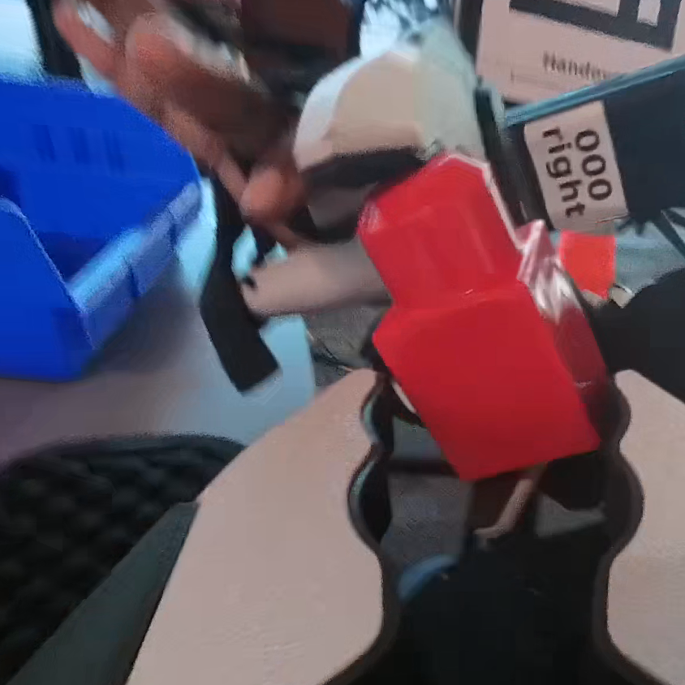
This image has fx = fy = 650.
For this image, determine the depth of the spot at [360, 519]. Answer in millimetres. 88mm
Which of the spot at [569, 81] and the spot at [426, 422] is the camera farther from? the spot at [569, 81]
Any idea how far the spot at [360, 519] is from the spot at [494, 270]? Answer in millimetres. 48mm
